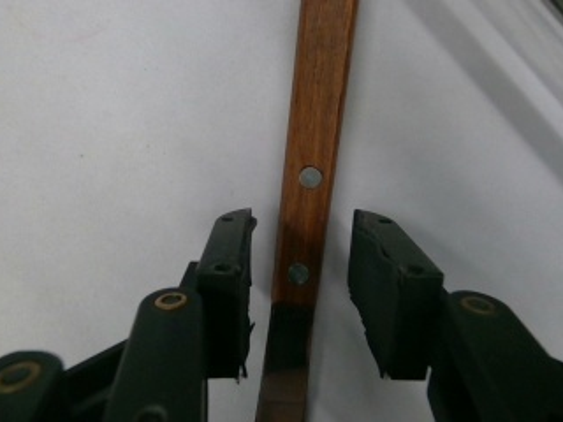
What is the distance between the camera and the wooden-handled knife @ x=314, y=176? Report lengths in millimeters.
About 103 mm.

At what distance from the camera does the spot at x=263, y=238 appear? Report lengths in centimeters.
About 11.6 cm.

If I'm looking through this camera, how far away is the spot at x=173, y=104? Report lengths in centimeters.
About 11.3 cm.

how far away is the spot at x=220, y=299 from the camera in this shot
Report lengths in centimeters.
About 7.0 cm.

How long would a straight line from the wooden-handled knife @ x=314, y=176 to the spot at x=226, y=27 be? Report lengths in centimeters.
About 5.3 cm.

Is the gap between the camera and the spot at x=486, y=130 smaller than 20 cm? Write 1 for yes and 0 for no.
1

